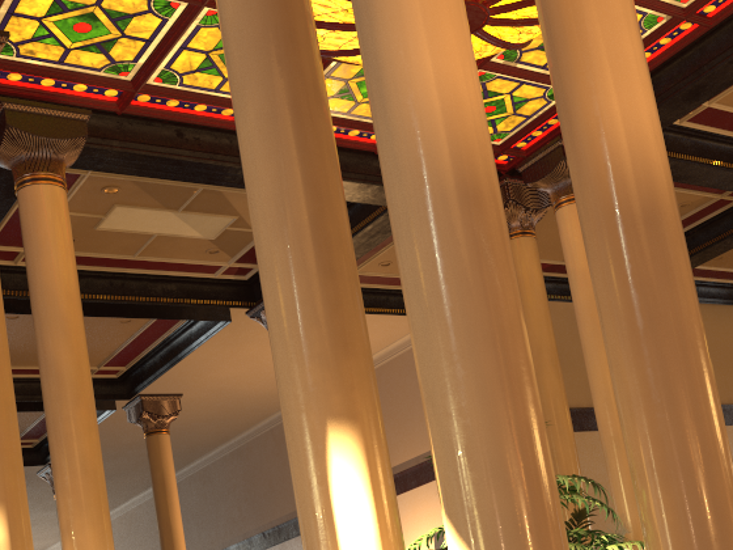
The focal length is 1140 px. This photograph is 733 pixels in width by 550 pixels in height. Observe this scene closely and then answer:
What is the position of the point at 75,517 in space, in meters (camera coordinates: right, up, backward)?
(-2.04, -1.73, -8.26)

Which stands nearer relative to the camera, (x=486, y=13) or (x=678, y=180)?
(x=486, y=13)

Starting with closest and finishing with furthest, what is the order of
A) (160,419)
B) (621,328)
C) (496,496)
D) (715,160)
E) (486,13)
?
(496,496) → (621,328) → (486,13) → (715,160) → (160,419)

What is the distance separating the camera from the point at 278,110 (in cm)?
430

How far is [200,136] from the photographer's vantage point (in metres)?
10.5

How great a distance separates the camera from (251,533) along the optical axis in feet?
71.9

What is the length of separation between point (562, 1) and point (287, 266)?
1.34 metres

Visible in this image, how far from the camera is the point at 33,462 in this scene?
20.1 m

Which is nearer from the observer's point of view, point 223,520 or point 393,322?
point 393,322

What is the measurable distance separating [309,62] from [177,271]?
9.41 m

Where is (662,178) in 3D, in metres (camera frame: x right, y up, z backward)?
(1.02, 0.34, -3.97)

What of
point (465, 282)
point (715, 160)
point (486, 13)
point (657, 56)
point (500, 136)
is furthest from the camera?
point (715, 160)

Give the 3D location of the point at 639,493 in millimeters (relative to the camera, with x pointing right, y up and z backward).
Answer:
(924, -721, -3704)

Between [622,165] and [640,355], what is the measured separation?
2.19ft

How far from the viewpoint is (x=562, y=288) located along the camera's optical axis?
632 inches

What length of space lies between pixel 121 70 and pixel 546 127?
4135 mm

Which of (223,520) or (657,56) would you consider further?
(223,520)

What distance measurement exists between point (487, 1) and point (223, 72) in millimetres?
2491

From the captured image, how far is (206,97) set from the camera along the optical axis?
32.8 feet

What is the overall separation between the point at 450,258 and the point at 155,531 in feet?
77.2

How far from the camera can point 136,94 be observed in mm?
9801

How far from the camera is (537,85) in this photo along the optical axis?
10649 mm

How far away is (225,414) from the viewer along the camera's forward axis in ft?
67.8
